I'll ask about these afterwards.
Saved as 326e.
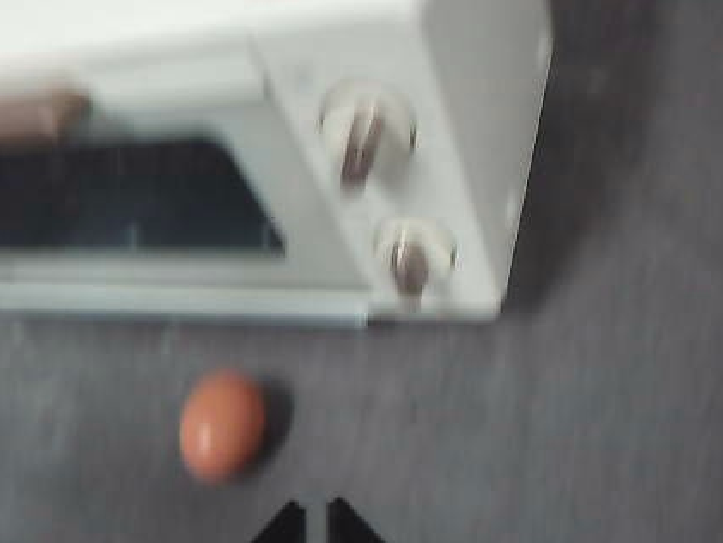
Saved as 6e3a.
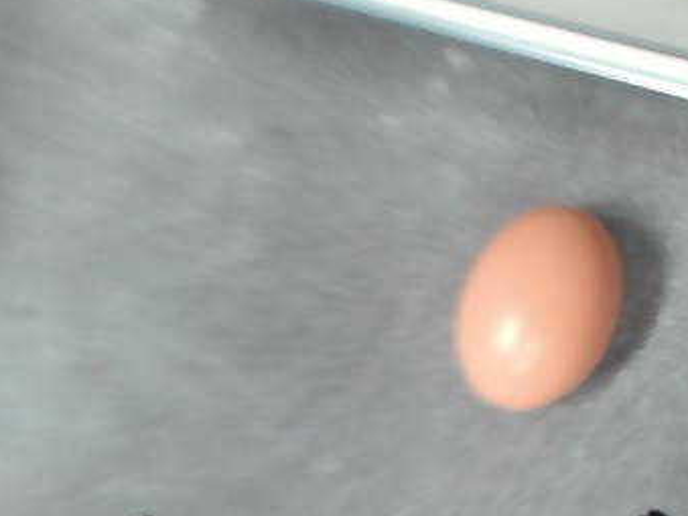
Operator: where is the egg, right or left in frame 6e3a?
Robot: Right.
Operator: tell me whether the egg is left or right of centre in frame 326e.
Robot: Left.
